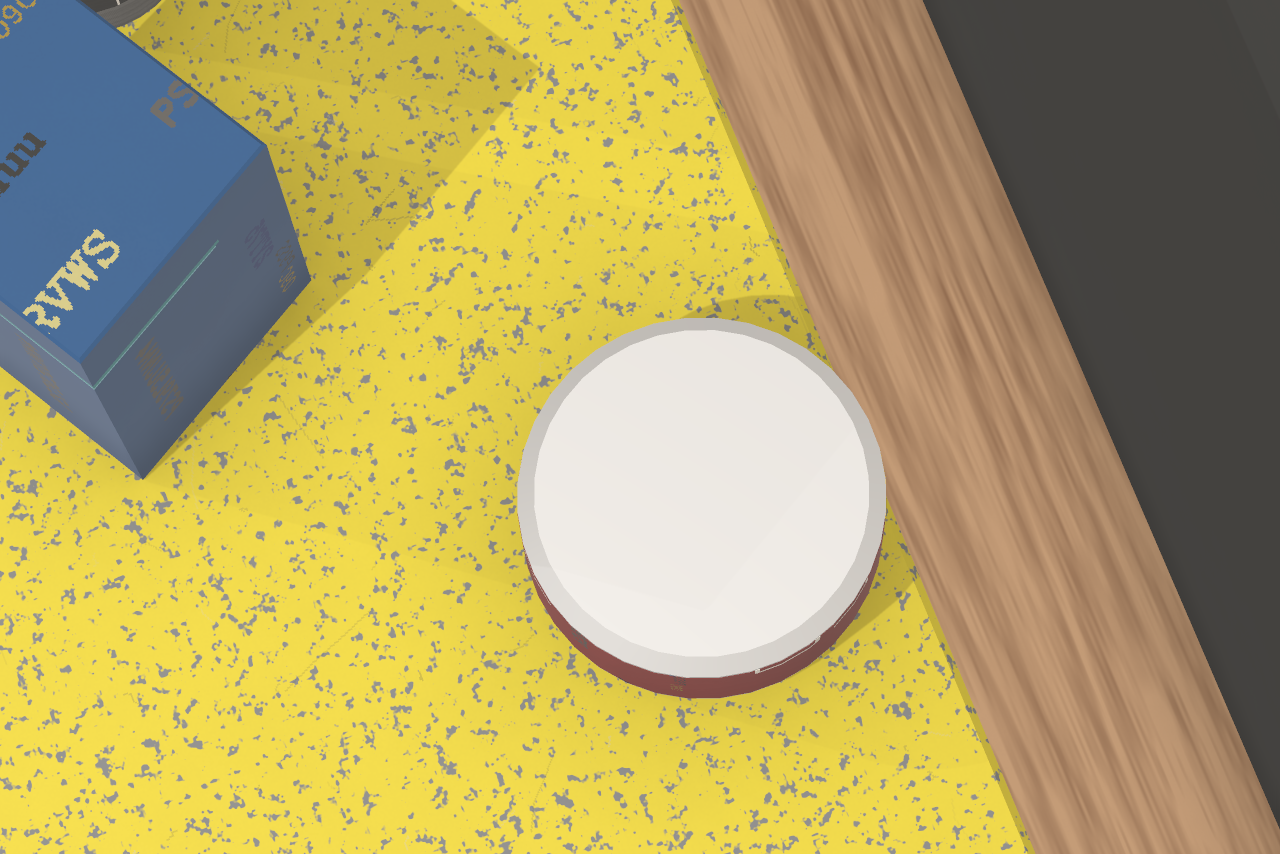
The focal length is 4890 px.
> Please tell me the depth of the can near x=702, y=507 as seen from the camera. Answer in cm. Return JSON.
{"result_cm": 112.1}
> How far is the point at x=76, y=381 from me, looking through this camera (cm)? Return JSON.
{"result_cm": 108.4}
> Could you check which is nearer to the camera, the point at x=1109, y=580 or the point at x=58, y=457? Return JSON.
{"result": "point at x=58, y=457"}
